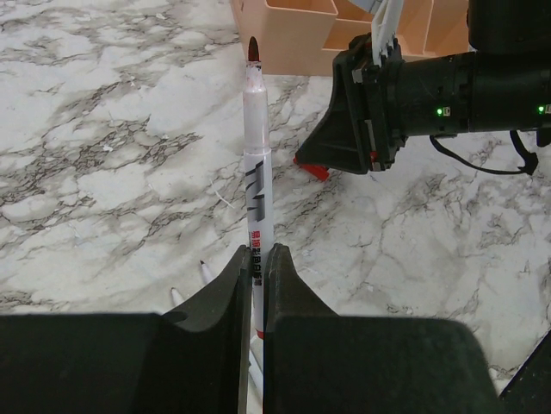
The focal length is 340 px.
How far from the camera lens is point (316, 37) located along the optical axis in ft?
1.27

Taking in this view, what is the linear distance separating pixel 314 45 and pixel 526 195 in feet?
1.15

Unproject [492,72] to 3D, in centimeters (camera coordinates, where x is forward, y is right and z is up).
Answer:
(21.2, 13.6, 8.8)

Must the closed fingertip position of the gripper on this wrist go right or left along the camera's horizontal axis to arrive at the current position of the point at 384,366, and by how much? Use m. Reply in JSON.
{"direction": "right", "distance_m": 0.017}

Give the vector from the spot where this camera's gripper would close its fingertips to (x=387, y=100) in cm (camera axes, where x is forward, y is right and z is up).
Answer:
(9.8, 8.8, 10.0)

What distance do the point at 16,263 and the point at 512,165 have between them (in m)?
0.59

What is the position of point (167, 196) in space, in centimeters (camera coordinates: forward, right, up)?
(31.8, -10.5, 1.4)

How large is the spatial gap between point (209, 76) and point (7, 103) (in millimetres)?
200

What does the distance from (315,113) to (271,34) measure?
0.334 feet

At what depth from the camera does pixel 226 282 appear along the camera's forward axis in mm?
99

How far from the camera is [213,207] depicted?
0.33 m

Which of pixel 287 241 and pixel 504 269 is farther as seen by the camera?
pixel 504 269

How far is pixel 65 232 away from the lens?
280 millimetres

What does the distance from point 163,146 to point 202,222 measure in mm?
92

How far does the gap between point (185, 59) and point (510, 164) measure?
46.2 centimetres

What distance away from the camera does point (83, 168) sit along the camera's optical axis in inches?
12.09

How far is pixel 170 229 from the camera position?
0.30 m

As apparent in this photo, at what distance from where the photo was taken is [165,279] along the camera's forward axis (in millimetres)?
286

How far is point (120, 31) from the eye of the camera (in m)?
0.39

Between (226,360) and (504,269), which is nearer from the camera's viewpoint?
(226,360)

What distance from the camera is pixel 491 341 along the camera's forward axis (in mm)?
347

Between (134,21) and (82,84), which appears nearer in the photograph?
(82,84)

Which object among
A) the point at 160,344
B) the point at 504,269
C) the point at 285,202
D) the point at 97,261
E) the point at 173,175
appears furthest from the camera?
the point at 504,269

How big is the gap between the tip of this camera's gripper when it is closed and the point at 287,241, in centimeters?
18.4

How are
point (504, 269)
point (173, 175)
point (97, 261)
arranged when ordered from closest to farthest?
point (97, 261) → point (173, 175) → point (504, 269)

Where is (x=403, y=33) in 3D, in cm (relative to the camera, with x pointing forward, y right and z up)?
(48.9, 18.2, 26.0)

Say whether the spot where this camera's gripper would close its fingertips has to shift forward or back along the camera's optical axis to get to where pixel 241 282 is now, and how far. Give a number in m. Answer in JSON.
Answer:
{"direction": "back", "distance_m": 0.048}
